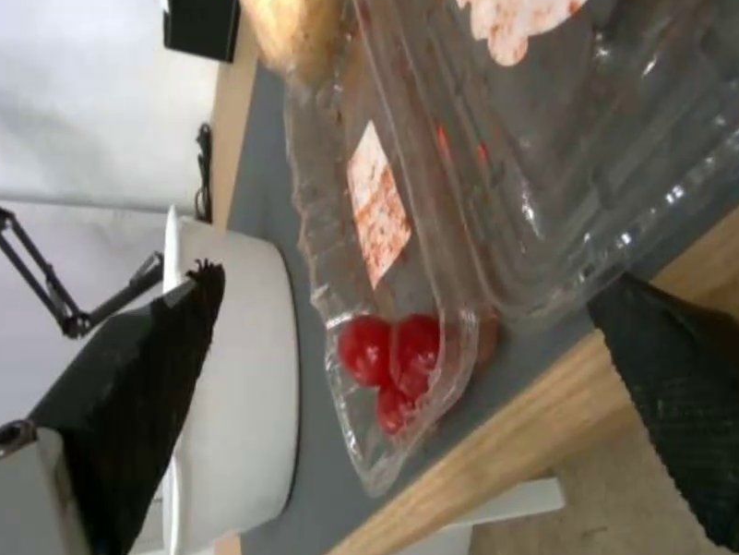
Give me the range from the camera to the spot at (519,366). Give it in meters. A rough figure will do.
0.15 m
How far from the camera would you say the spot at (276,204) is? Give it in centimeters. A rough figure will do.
43 cm
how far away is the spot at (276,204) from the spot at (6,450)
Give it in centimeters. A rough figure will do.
37 cm
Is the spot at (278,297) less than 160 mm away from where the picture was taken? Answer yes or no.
no
